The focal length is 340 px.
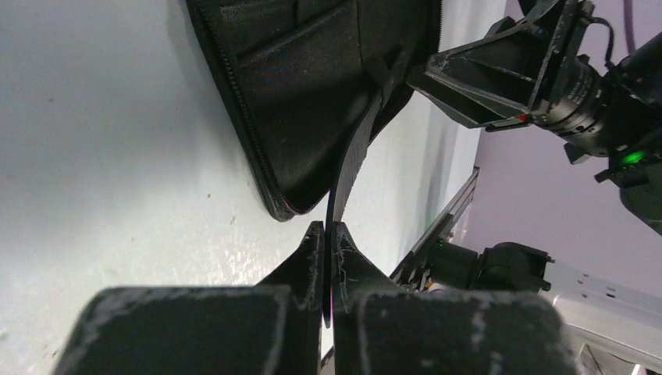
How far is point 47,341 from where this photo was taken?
0.339 ft

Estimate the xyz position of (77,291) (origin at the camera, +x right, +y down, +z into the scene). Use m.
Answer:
(-0.082, 0.033, 0.107)

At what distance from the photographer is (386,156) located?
0.965 ft

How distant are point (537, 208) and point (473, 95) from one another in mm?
555

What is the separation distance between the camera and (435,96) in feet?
0.89

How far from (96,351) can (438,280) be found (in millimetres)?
492

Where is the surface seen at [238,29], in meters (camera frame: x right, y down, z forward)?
(-0.036, -0.059, 0.125)

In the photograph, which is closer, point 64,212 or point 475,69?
point 64,212

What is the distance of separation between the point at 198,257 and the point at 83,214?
5.1 cm

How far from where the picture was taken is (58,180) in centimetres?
9.6

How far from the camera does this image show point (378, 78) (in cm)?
21.8

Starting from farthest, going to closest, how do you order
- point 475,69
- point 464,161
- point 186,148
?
point 464,161
point 475,69
point 186,148

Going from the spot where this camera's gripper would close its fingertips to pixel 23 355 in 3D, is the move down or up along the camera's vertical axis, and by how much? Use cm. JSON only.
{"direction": "down", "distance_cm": 3.0}

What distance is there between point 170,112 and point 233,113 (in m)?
0.03

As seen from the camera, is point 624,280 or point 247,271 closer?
point 247,271

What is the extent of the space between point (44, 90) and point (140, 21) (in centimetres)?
3.4

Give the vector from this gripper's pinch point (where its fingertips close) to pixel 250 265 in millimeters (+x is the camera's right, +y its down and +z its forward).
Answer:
(-42, 21, 26)

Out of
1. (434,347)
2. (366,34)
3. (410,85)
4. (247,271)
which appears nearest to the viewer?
(434,347)

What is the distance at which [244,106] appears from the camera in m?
0.14

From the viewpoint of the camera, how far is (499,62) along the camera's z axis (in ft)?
0.80

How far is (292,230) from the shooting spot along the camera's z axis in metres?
0.20

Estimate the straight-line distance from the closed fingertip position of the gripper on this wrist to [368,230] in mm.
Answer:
156

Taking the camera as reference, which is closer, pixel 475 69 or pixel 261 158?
pixel 261 158

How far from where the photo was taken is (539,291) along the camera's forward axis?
1.298 feet

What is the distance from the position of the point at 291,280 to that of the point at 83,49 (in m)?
0.09

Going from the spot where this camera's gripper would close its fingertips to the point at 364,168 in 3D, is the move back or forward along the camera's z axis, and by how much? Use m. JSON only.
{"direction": "forward", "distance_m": 0.112}

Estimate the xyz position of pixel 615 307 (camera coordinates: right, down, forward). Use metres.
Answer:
(0.313, 0.132, 0.369)
